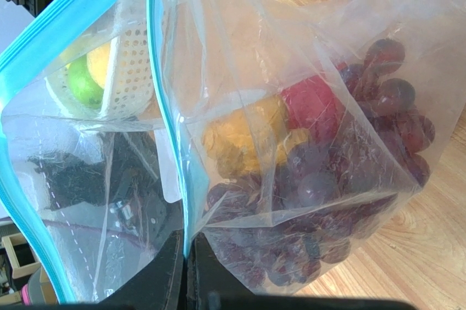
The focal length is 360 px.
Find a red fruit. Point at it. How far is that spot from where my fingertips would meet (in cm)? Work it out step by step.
Where the fingertips would meet: at (184, 237), depth ≈ 14.9 cm
Red fruit: at (384, 58), depth ≈ 24.1 cm
Forward = object depth - fingertip depth = 24.1 - 14.9 = 9.2 cm
Right of the fingertips ≈ 13.7 cm
Down from the fingertips ≈ -11.2 cm
Distance = √(forward² + right² + down²) = √(9.2² + 13.7² + (-11.2)²) = 19.9 cm
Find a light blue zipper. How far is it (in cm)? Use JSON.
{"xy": [25, 65], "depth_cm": 14.1}
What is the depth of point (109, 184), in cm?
19.9
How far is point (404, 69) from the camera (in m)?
0.238
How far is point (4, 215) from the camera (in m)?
0.438
